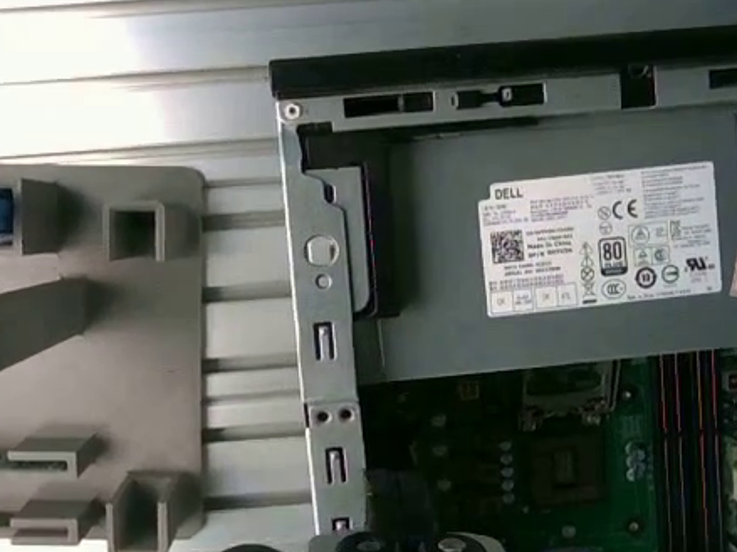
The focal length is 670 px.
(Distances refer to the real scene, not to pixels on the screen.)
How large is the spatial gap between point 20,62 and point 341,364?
274 millimetres

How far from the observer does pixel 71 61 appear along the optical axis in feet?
1.148

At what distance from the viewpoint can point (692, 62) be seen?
20.0 cm

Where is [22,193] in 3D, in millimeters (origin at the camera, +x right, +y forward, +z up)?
(-168, 316, 40)

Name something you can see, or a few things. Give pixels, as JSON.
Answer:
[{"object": "pale grey moulded plastic holder", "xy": [67, 339]}]

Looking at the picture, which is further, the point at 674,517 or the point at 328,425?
the point at 674,517

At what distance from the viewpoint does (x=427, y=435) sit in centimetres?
36.0

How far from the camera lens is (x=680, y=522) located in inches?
14.80

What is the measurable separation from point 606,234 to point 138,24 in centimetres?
27.2

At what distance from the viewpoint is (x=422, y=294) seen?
0.213 metres

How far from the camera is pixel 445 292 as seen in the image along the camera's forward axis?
0.213 metres

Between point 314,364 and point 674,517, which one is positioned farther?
point 674,517

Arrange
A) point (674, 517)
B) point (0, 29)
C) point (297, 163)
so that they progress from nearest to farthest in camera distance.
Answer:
point (297, 163), point (0, 29), point (674, 517)

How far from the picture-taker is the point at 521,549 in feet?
1.228

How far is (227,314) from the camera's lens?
368mm

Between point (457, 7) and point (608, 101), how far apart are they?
7.27 inches

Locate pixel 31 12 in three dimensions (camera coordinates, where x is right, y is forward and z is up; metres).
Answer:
(-0.182, 0.346, 0.142)

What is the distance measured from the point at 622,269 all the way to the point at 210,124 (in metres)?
0.234
